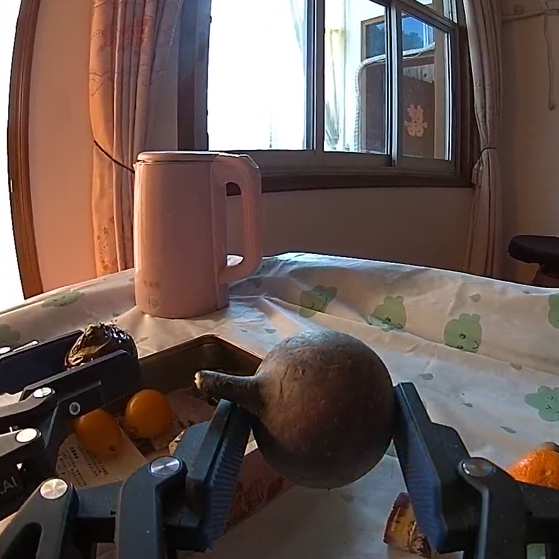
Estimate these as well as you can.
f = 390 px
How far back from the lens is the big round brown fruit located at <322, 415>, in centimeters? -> 9.5 cm
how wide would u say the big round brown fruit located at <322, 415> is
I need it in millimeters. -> 42 mm
